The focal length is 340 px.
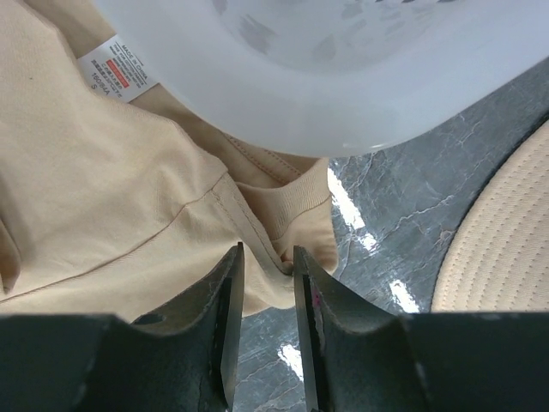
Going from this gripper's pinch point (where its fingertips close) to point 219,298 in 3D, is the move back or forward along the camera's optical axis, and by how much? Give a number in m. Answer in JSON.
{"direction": "back", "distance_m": 0.060}

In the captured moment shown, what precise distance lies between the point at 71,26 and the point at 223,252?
11.9 centimetres

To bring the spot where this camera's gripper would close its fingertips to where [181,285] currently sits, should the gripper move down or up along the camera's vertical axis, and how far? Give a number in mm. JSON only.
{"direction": "down", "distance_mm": 21}

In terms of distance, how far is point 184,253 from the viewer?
6.53 inches

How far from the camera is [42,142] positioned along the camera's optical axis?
152 millimetres

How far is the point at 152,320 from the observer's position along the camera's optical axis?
7.1 centimetres

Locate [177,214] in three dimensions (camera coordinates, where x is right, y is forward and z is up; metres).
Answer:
(-0.046, 0.161, -0.003)

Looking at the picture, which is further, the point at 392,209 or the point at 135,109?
the point at 392,209

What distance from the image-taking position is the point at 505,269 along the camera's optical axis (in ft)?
0.589

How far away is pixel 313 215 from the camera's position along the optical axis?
16.4 cm

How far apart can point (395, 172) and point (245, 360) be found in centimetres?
14.6

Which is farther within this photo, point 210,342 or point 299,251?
point 299,251

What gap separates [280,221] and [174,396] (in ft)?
0.371

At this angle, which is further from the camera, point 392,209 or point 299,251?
point 392,209

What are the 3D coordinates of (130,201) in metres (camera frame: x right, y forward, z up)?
(-0.069, 0.162, 0.003)

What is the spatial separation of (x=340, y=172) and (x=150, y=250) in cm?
10.3

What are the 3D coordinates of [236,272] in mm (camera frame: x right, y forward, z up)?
(-12, 113, -22)

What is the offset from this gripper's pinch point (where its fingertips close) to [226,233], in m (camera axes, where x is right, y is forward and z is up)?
(-0.020, 0.012, 0.008)

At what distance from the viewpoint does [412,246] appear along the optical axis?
190 mm

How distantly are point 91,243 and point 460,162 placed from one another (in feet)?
0.634

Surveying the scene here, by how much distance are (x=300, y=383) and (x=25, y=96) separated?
22.2 centimetres

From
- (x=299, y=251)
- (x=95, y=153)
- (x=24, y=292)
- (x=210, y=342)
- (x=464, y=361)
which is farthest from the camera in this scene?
(x=24, y=292)

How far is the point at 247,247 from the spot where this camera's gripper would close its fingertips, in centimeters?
1.5

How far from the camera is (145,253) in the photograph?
166 millimetres

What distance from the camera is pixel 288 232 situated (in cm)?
16.4

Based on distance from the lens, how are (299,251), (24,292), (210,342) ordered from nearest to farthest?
(210,342) < (299,251) < (24,292)

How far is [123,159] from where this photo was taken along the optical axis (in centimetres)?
15.5
